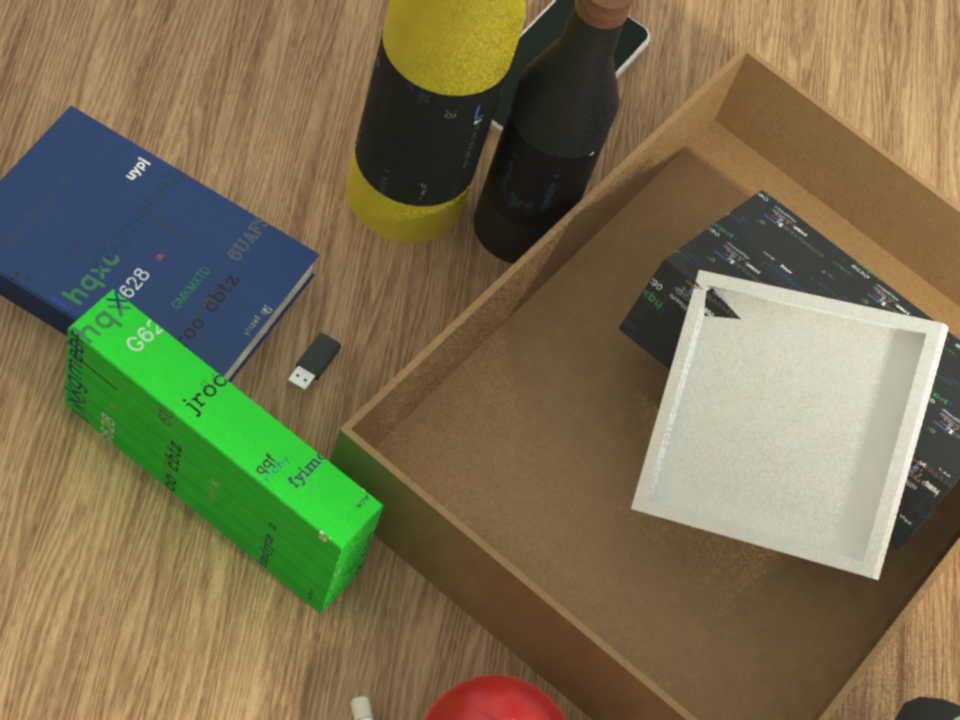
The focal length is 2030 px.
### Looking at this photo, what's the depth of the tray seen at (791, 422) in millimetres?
1121

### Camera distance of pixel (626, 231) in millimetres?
1306

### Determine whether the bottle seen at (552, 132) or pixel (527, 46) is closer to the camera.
bottle seen at (552, 132)

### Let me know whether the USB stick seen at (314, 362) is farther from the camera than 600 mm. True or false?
True

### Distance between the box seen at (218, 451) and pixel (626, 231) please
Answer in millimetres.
352

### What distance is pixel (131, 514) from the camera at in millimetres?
1141

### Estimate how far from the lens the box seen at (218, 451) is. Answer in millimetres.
1078

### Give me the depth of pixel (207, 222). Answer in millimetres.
1222

